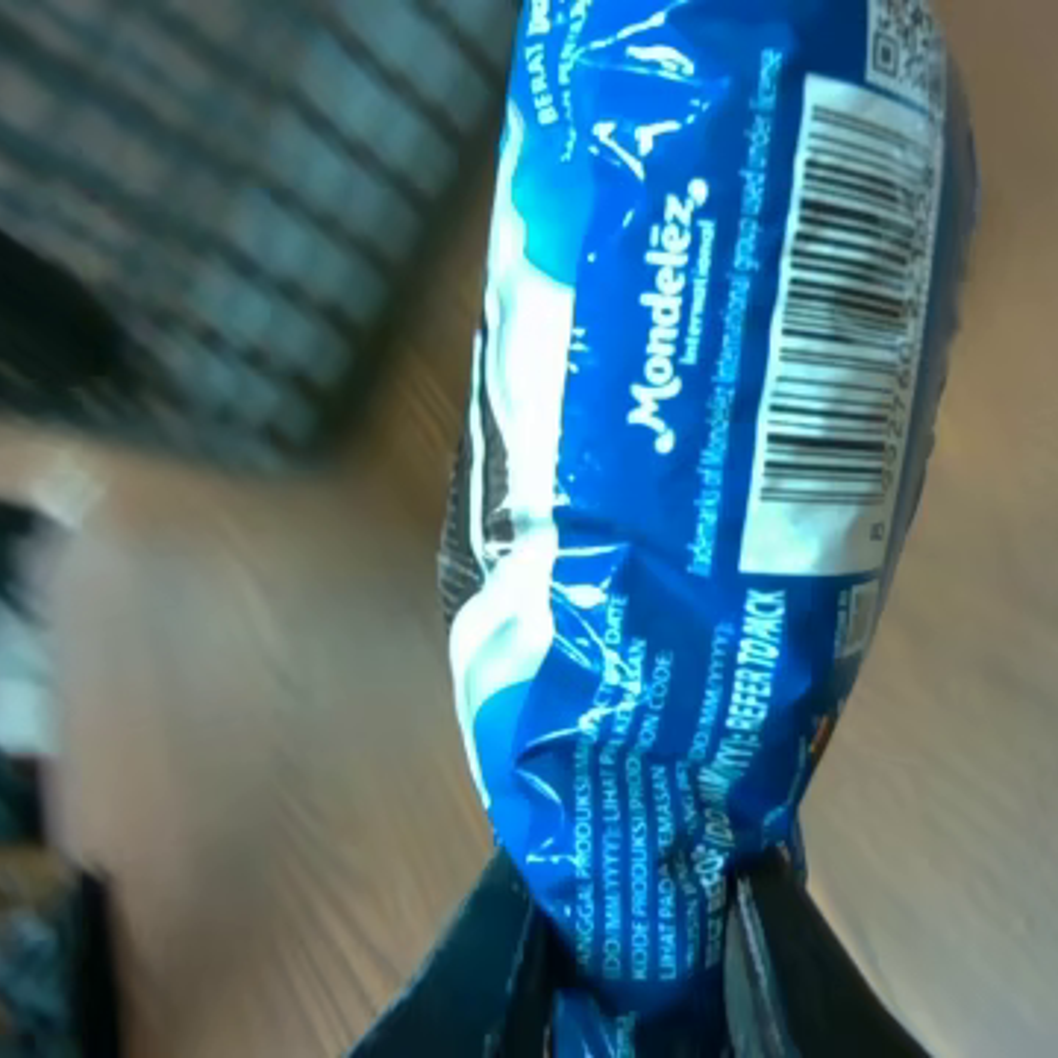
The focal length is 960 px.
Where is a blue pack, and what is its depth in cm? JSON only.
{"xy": [736, 221], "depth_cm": 6.8}
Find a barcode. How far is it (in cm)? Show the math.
Position in the image: (859, 233)
Edge pixels: (813, 572), (880, 95)
Size in pixels = sqrt((880 - 813)^2 + (572 - 95)^2) = 482 px
Physical size: about 3.6 cm
Distance = focal length * physical size / size in pixels = 960 * 3.6 / 482 = 7.2 cm
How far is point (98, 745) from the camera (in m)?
0.608
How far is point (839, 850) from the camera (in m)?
0.256
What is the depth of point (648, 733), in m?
0.073
